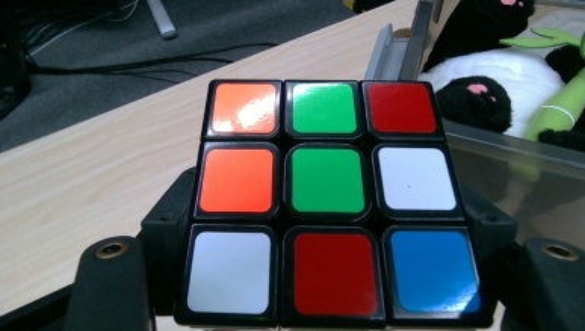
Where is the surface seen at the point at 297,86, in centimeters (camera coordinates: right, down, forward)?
(0.1, -2.2, 9.2)

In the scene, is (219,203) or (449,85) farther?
(449,85)

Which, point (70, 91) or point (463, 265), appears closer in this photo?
point (463, 265)

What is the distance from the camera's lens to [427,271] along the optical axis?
6.8 centimetres

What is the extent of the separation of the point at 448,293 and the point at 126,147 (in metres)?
0.346

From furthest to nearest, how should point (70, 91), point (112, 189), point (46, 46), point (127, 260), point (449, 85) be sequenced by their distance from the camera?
1. point (46, 46)
2. point (70, 91)
3. point (112, 189)
4. point (449, 85)
5. point (127, 260)

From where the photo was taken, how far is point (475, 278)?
0.068m

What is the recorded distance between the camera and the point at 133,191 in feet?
1.010

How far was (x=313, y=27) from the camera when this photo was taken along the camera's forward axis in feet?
5.254

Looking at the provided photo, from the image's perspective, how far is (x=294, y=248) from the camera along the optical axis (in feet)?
0.229

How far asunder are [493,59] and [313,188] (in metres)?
0.213

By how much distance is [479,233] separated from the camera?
0.237 ft

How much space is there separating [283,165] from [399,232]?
31 millimetres

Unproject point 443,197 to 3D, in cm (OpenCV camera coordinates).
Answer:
(3.5, 0.7, 7.6)

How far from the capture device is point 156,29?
1626 millimetres

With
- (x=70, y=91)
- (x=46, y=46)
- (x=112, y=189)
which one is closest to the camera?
(x=112, y=189)

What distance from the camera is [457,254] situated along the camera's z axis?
0.070 m

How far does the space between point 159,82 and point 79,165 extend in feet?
3.850

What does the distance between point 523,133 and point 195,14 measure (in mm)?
1809

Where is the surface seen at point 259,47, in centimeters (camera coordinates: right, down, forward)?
(-15.4, -54.3, 151.6)

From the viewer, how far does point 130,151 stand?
0.337 meters

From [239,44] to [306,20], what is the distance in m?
0.369

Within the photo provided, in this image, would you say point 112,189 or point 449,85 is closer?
point 449,85
